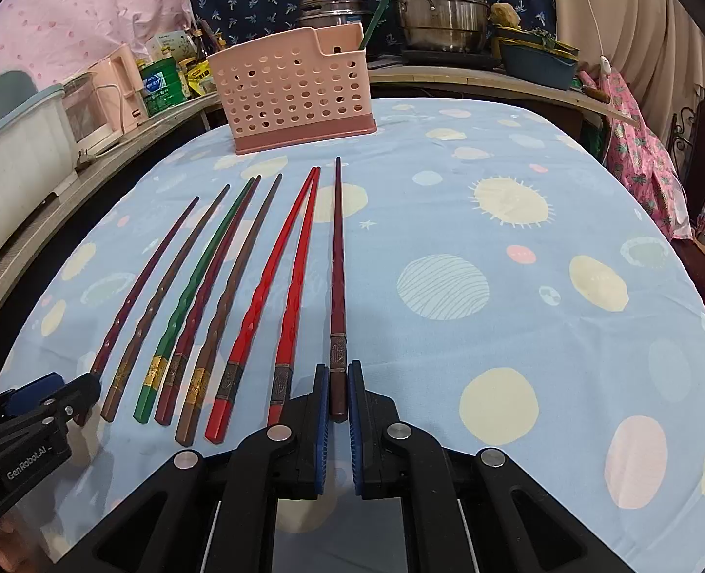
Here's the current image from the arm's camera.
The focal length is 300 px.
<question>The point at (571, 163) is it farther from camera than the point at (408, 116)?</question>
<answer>No</answer>
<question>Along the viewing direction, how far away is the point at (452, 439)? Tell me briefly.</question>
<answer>Seen from the camera, the point at (452, 439) lies at a depth of 103 mm.</answer>
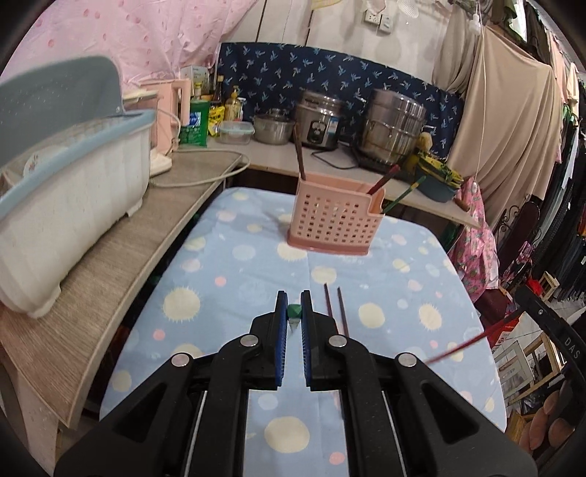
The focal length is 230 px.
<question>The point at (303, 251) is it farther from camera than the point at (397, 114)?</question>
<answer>No</answer>
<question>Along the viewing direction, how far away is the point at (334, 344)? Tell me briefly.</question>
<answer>Seen from the camera, the point at (334, 344) lies at a depth of 73 mm.</answer>
